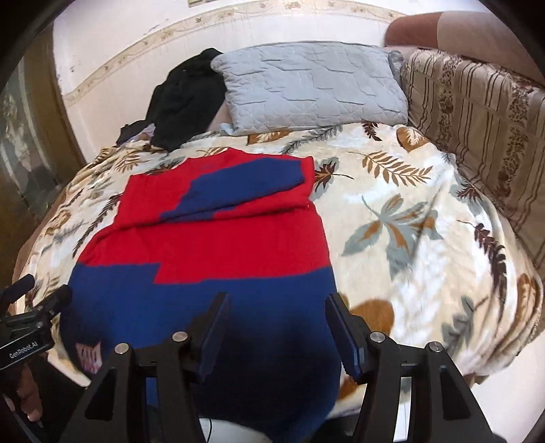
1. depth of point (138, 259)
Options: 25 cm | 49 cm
25 cm
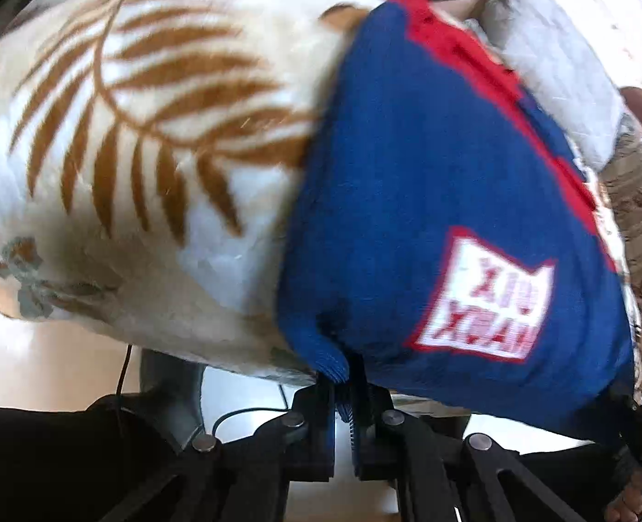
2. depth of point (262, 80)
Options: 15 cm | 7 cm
7 cm
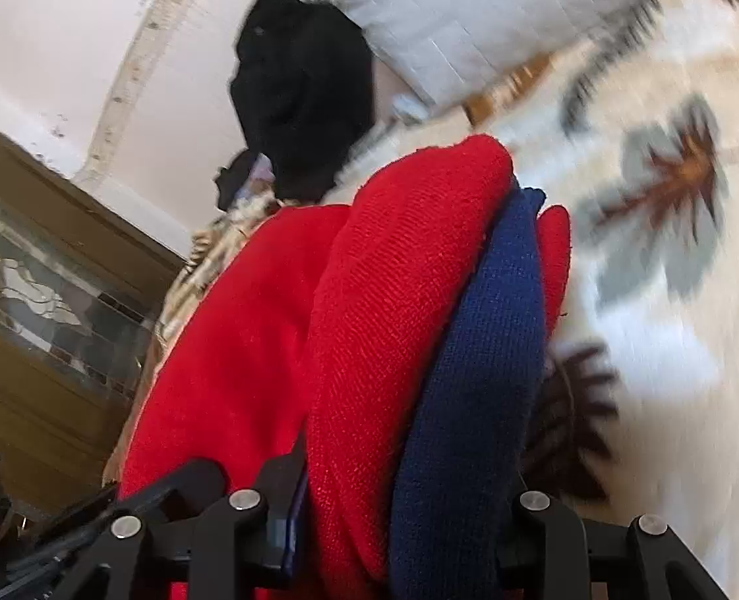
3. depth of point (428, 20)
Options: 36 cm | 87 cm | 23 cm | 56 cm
36 cm
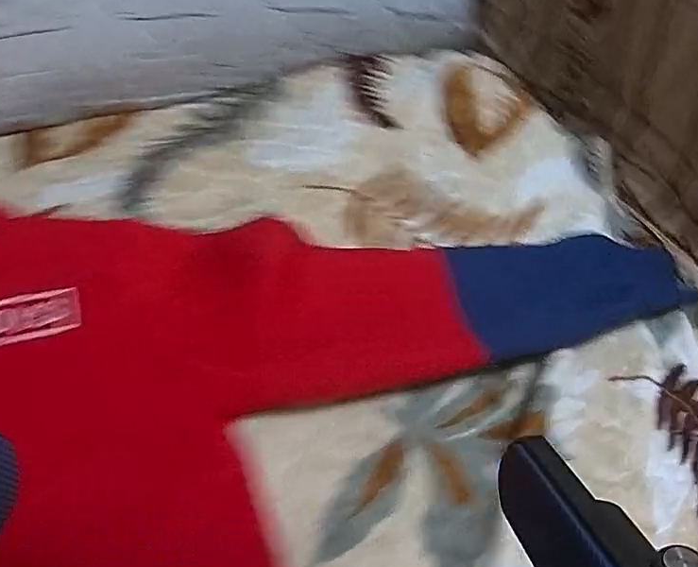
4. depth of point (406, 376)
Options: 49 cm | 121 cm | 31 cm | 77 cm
31 cm
